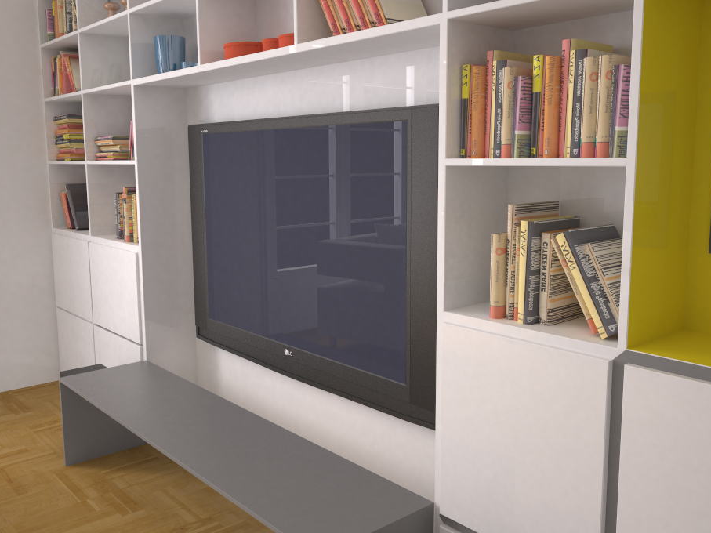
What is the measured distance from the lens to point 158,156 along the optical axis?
3.46m

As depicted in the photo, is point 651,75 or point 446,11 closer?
point 651,75

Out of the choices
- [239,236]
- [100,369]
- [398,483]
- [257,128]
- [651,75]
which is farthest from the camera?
[100,369]

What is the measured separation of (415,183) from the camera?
2.27 meters

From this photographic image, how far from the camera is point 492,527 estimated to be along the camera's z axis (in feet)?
6.20

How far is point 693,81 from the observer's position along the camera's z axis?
5.37 feet

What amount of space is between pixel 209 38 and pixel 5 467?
2.23 metres

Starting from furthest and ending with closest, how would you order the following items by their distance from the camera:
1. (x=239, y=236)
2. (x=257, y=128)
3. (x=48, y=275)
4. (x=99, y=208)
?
(x=48, y=275) → (x=99, y=208) → (x=239, y=236) → (x=257, y=128)

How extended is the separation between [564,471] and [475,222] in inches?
28.2

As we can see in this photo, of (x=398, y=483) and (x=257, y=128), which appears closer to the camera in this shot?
(x=398, y=483)

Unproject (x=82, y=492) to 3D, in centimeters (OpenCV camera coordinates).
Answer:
(-120, 99, 306)

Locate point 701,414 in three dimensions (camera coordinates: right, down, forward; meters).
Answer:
(0.71, 0.30, 1.43)

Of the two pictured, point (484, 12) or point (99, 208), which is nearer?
point (484, 12)

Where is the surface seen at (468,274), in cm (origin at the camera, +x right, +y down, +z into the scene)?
(33, 2, 202)

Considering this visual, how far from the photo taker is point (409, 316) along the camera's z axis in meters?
2.36

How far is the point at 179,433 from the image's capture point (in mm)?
2592

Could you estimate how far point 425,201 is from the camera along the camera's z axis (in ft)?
7.37

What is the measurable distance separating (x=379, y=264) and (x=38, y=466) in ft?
6.75

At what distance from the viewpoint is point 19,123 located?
14.0ft

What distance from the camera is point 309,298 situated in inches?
109

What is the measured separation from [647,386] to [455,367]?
0.55 meters

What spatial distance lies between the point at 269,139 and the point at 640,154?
1697 millimetres

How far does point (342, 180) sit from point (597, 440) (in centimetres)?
132
